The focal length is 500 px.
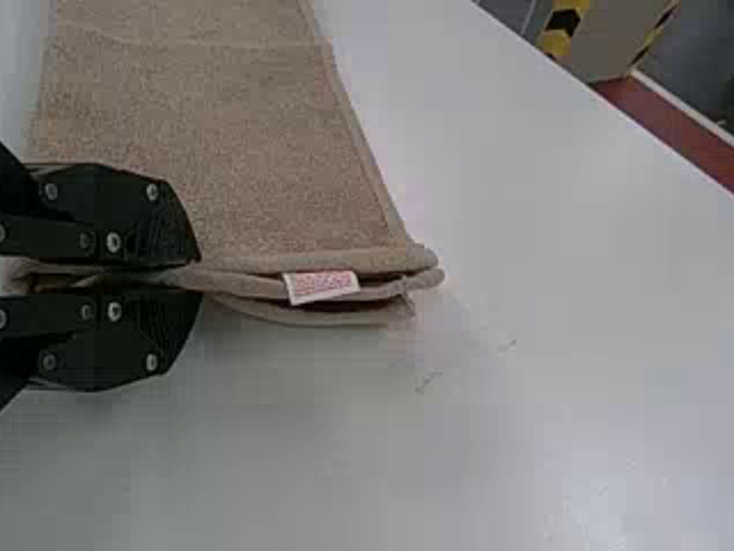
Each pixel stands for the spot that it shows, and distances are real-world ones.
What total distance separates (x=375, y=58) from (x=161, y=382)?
0.304 m

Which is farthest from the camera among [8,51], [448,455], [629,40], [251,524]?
[629,40]

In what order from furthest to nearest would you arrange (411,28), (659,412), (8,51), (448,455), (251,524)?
1. (411,28)
2. (8,51)
3. (659,412)
4. (448,455)
5. (251,524)

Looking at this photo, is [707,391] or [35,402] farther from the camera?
[707,391]

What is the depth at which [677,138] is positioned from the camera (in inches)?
92.30

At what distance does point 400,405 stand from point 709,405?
159mm

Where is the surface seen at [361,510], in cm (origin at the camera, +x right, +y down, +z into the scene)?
(-0.2, 8.3, 17.5)

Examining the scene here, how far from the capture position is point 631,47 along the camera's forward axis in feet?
8.007

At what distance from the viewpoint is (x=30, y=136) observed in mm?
249

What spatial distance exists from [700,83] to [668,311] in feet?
11.028

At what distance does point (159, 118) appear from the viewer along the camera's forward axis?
28.0cm

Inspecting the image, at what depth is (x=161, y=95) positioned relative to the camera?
0.969ft

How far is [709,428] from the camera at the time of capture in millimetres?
232

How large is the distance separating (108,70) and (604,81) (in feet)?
9.221

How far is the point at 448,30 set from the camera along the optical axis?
0.455 m

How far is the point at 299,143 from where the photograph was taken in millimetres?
292

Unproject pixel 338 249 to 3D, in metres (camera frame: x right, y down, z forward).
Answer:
(-0.014, -0.013, 0.243)

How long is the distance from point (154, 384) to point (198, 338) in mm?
25

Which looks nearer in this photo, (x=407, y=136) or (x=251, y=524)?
(x=251, y=524)

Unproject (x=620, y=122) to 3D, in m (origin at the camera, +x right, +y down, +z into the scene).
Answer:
(0.211, -0.127, 0.412)

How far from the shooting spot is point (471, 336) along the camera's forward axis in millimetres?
235

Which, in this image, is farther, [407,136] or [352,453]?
[407,136]

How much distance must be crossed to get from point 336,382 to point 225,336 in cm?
4.9
